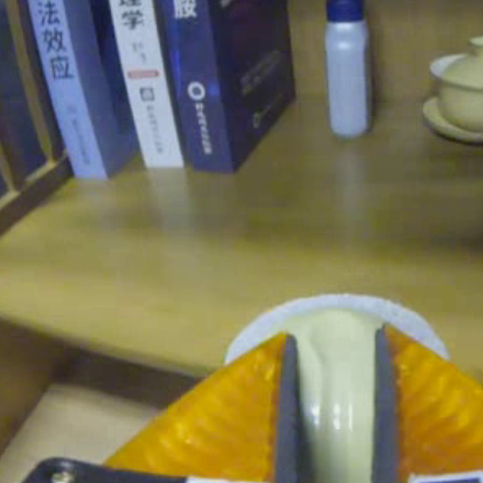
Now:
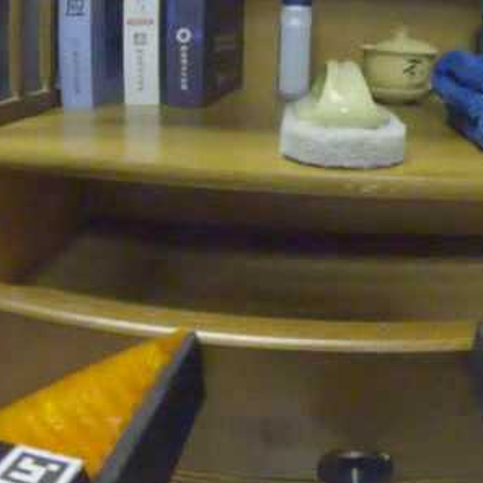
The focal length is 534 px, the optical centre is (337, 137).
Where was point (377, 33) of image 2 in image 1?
[457, 36]
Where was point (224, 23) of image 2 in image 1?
[252, 52]
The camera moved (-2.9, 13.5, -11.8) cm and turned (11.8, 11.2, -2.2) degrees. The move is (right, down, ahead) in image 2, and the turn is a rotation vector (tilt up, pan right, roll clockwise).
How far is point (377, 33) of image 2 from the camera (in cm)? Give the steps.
In image 1: (457, 36)
Lens distortion: too large to triangulate
Depth by eye ≈ 62.4 cm
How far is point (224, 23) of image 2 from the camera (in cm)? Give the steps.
In image 1: (252, 52)
Lens distortion: too large to triangulate
Depth by eye ≈ 52.5 cm
